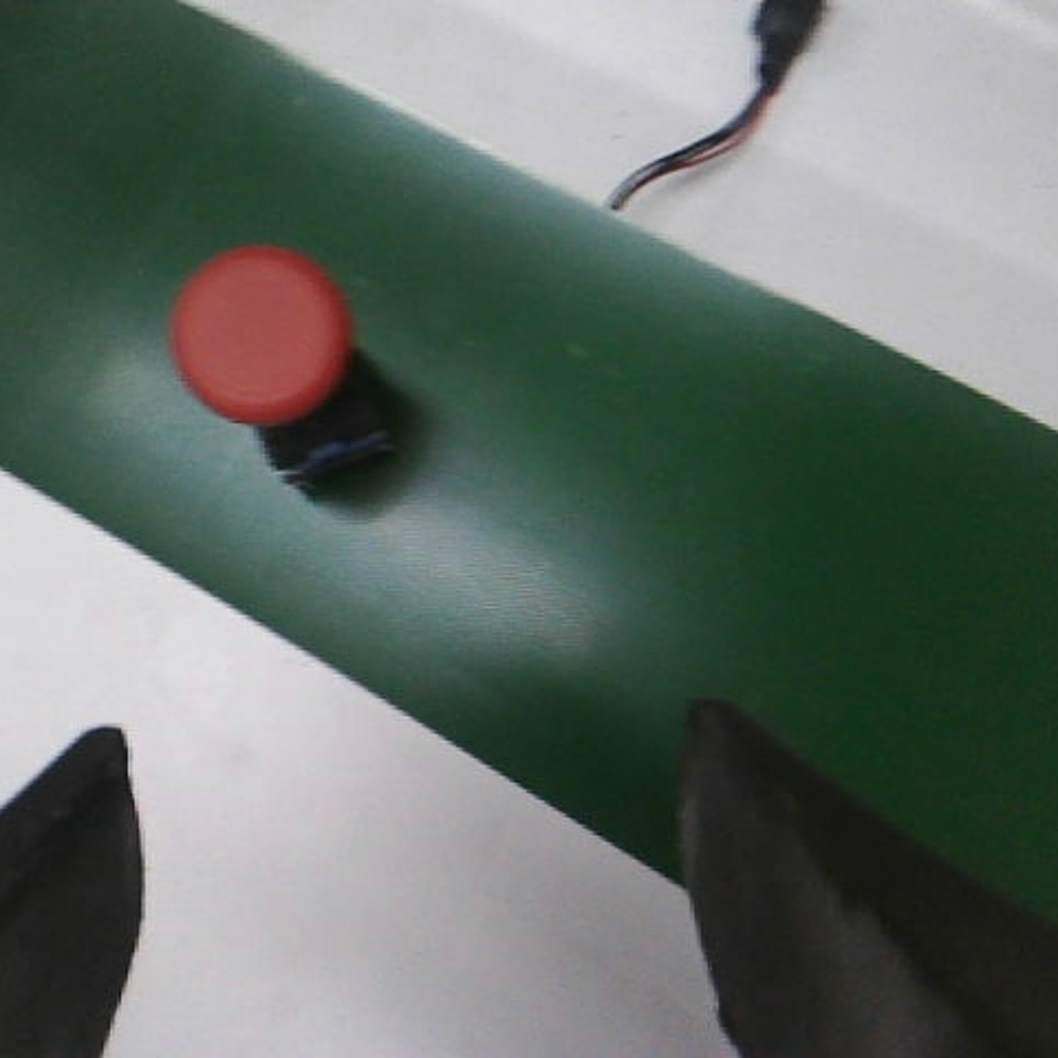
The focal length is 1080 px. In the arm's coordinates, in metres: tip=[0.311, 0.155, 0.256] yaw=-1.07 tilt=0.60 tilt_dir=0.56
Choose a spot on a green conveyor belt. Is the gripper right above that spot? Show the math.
Green conveyor belt: at (671, 490)
Spot straight below the gripper: (452, 782)
Gap right in the picture ≈ 0.060 m
Gap up in the picture ≈ 0.073 m
Picture right, in the arm's axes = (cos(yaw), sin(yaw)) = (cos(-1.07), sin(-1.07)) = (0.480, -0.877)
Picture up, in the arm's axes = (-sin(yaw), cos(yaw)) = (0.877, 0.480)
Move = gap right × picture right + gap up × picture up = 0.060 × (0.480, -0.877) + 0.073 × (0.877, 0.480) = (0.093, -0.018) m
Goal = tip + move = (0.311, 0.155) + (0.093, -0.018) = (0.404, 0.137) m
Length of the move = √(0.093² + (-0.018)²) = 0.095 m
Lined up (within 0.02 m)? 0.095 ≥ 0.02, so no
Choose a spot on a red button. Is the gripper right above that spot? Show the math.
Red button: at (258, 331)
Spot straight below the gripper: (452, 782)
Gap right in the picture ≈ -0.031 m
Gap up in the picture ≈ 0.084 m
Picture right, in the arm's axes = (cos(yaw), sin(yaw)) = (cos(-1.07), sin(-1.07)) = (0.480, -0.877)
Picture up, in the arm's axes = (-sin(yaw), cos(yaw)) = (0.877, 0.480)
Move = gap right × picture right + gap up × picture up = -0.031 × (0.480, -0.877) + 0.084 × (0.877, 0.480) = (0.059, 0.068) m
Goal = tip + move = (0.311, 0.155) + (0.059, 0.068) = (0.370, 0.223) m
Length of the move = √(0.059² + 0.068²) = 0.090 m
Lined up (within 0.02 m)? 0.090 ≥ 0.02, so no
